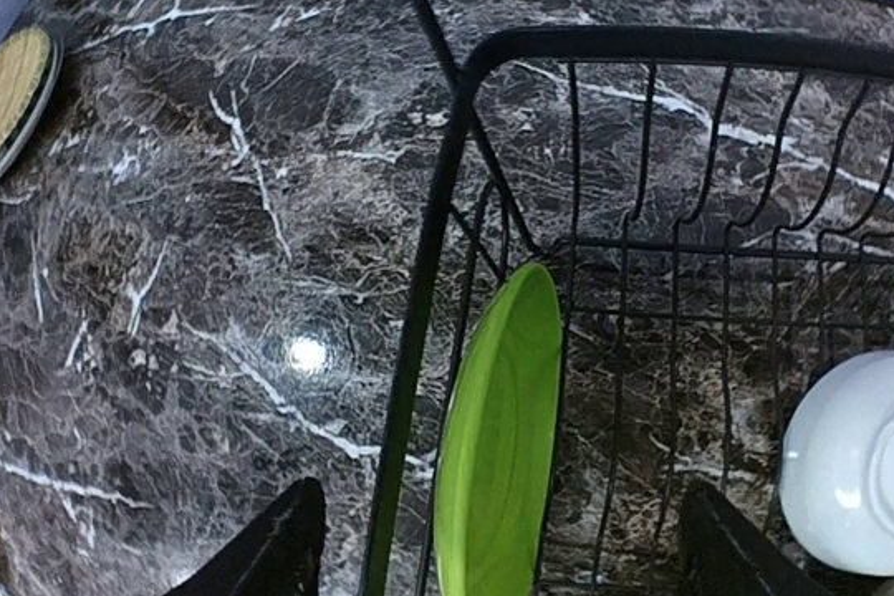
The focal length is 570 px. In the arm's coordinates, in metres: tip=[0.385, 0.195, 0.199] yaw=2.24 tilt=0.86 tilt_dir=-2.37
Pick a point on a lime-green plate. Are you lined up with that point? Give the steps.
Lime-green plate: at (492, 482)
Where the gripper would land if it went straight down: (540, 483)
Gap right in the picture ≈ -0.010 m
Gap up in the picture ≈ 0.003 m
Picture right, in the arm's axes = (cos(yaw), sin(yaw)) = (cos(2.24), sin(2.24)) = (-0.620, 0.784)
Picture up, in the arm's axes = (-sin(yaw), cos(yaw)) = (-0.784, -0.620)
Move = gap right × picture right + gap up × picture up = -0.010 × (-0.620, 0.784) + 0.003 × (-0.784, -0.620) = (0.004, -0.010) m
Goal = tip + move = (0.385, 0.195) + (0.004, -0.010) = (0.389, 0.185) m
Distance to move = √(0.004² + (-0.010)²) = 0.011 m
Lined up (within 0.02 m)? 0.011 < 0.02, so yes
